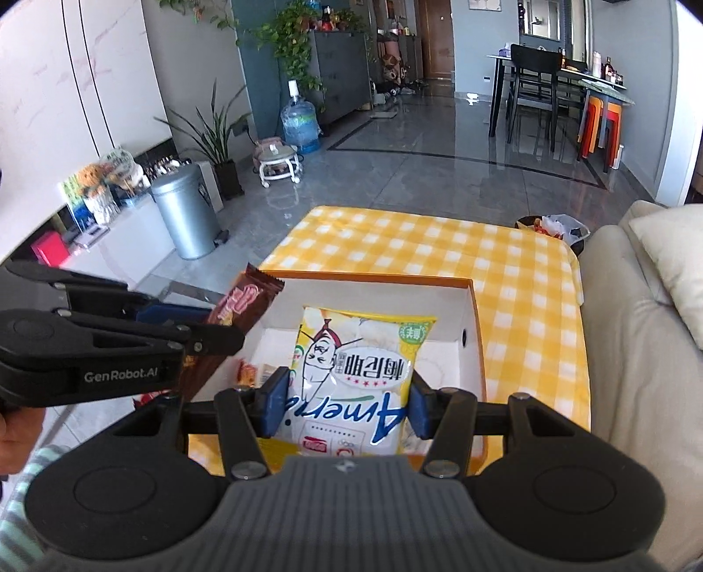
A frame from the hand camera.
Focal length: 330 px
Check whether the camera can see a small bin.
Yep
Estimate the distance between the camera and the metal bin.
128.5 cm
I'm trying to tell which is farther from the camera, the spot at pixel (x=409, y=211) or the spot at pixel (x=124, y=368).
The spot at pixel (x=409, y=211)
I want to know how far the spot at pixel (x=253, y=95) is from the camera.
206.3 cm
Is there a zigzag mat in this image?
Nope
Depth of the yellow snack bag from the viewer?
12.4 cm
